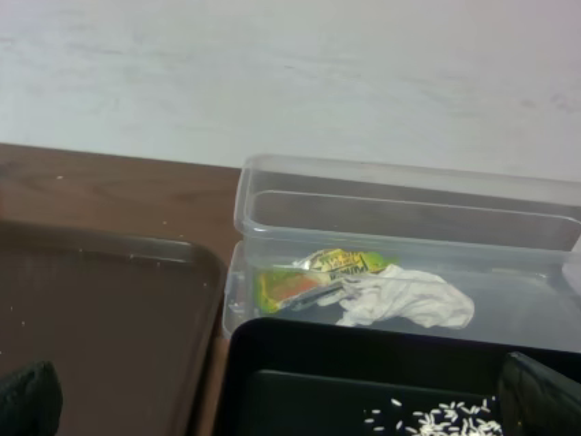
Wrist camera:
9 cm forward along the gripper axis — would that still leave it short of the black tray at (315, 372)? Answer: yes
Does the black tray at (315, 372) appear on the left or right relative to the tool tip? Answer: Going by the photo, right.
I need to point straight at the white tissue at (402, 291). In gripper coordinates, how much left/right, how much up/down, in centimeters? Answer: Go 10.2 cm to the right and 11.2 cm down.
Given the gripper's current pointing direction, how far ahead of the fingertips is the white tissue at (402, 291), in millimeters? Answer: Still 222 mm.
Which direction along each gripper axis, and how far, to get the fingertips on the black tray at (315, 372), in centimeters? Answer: The TCP reaches the black tray at (315, 372) after a tool-frame translation of 3.1 cm to the right, 14.8 cm down and 17.2 cm forward.
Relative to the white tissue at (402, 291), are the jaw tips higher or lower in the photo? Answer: In the photo, the jaw tips appear lower than the white tissue at (402, 291).
